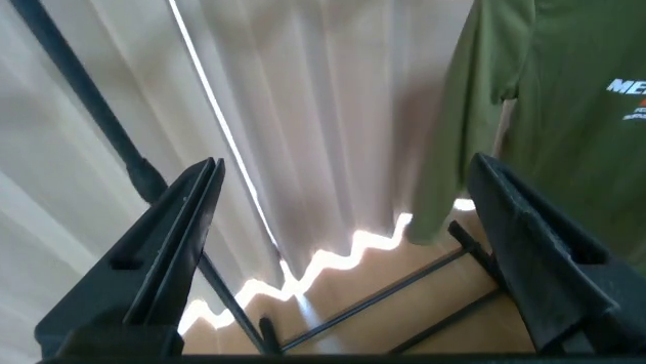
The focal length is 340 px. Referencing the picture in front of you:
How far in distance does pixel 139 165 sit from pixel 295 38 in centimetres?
33.1

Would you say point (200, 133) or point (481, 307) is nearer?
point (200, 133)

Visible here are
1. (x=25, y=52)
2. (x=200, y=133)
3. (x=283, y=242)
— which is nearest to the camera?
(x=25, y=52)

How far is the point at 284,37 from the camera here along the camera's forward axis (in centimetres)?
54.7

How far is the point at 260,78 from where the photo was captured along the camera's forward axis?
1.907 feet

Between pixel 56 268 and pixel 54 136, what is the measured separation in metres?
0.33

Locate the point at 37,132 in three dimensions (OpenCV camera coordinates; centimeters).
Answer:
(-43.3, -7.4, 49.4)

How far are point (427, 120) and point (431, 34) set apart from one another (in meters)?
0.21

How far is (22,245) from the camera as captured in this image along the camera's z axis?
0.61 meters

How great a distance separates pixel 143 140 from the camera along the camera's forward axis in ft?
1.92

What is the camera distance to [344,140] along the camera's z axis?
748mm

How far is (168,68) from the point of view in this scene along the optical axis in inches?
19.95

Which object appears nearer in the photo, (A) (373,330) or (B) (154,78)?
(B) (154,78)

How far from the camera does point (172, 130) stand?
579 mm

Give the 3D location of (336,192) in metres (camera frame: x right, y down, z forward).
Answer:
(0.033, 0.026, 0.843)

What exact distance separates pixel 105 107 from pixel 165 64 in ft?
0.69

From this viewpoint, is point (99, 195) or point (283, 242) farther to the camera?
point (283, 242)

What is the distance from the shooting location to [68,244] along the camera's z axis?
654 mm

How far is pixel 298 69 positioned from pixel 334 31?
0.292 feet

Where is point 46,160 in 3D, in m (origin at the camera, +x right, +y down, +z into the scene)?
(-0.446, -0.035, 0.525)

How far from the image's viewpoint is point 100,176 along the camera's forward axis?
1.904ft

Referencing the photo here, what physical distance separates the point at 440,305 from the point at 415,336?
0.13 meters

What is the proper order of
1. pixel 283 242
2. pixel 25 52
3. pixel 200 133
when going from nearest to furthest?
1. pixel 25 52
2. pixel 200 133
3. pixel 283 242
